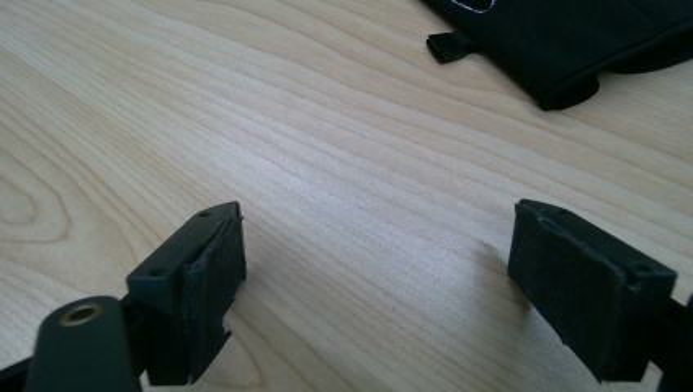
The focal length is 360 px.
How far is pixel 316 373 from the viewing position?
91 mm

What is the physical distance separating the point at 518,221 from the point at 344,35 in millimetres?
112

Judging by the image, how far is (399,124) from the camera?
0.130 metres

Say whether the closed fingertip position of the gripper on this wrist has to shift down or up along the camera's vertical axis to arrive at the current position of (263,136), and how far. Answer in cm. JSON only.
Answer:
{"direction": "up", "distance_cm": 2.8}

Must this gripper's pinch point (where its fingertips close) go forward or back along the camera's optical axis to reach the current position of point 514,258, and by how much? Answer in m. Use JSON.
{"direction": "back", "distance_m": 0.018}

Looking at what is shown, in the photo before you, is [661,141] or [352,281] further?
[661,141]

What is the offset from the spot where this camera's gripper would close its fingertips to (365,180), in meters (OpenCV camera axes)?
(-0.002, -0.012, 0.006)

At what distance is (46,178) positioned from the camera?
0.389ft

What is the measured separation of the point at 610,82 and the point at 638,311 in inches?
4.66

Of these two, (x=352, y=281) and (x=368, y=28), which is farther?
(x=368, y=28)

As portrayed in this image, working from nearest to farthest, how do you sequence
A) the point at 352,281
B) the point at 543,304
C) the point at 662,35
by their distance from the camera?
the point at 543,304 → the point at 352,281 → the point at 662,35

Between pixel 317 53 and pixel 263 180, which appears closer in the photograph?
pixel 263 180

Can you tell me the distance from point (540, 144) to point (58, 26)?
20.9cm

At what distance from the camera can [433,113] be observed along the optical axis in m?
0.133

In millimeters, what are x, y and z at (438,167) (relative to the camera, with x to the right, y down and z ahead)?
(32, -10, 121)

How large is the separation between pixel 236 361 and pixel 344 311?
0.101 ft

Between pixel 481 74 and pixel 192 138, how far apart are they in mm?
115

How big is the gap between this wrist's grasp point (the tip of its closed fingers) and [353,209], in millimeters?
7

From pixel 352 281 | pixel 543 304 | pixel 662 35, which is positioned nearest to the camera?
pixel 543 304

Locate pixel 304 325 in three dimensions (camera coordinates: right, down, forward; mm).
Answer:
(-11, 35, 96)

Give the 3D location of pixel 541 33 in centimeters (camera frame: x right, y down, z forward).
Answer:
(7.4, -6.1, 13.3)

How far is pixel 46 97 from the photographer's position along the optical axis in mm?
137

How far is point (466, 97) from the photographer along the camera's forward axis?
13.7cm

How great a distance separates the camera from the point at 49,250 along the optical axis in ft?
0.348

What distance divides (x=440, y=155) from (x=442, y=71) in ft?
0.141

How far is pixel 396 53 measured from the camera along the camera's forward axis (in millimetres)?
150

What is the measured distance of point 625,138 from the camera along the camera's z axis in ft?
0.416
